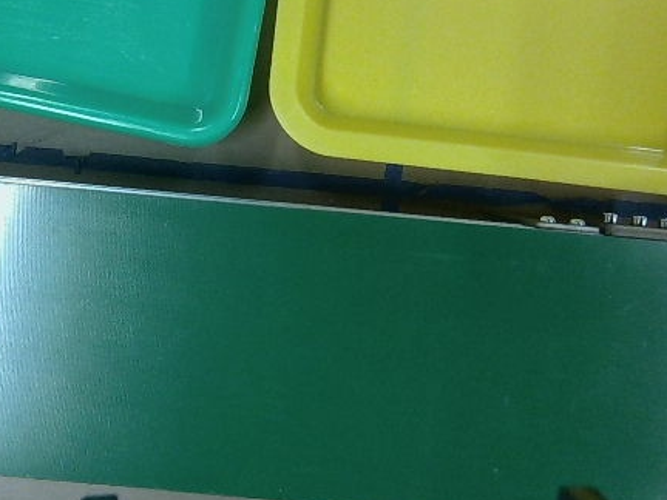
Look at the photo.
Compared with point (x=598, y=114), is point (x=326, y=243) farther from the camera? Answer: no
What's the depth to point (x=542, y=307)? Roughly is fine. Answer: 0.36 m, roughly.
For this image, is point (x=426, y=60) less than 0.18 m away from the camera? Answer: no
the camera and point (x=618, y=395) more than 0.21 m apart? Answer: yes
